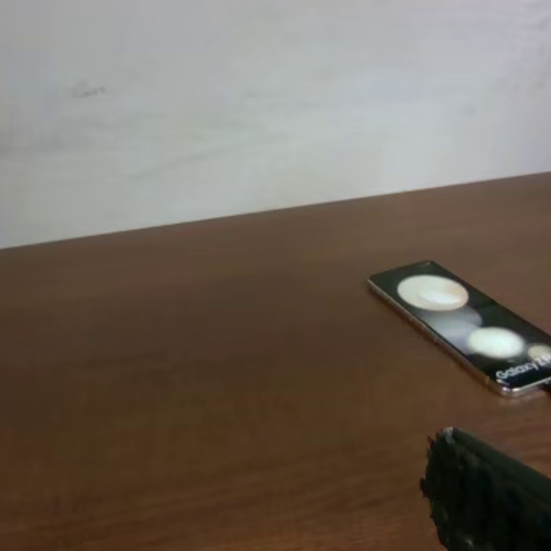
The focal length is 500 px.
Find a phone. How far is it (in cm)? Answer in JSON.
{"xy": [516, 357], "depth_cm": 34.9}
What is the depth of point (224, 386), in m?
0.36
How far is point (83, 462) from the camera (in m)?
0.32
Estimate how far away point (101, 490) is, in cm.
29.6
